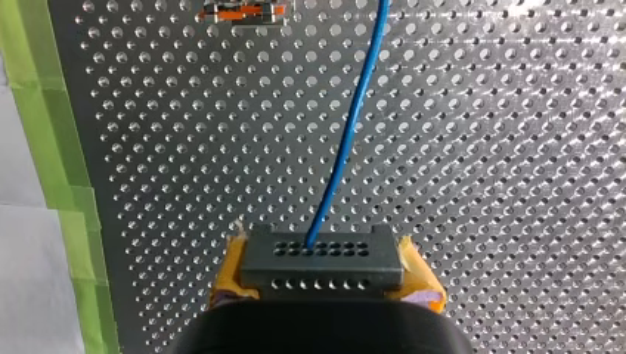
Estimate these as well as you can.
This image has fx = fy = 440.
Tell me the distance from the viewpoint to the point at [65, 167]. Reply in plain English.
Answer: 42.1 cm or so.
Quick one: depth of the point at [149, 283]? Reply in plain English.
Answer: It's about 47.2 cm away.
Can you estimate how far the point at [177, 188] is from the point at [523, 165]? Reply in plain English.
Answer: Just about 31.7 cm.
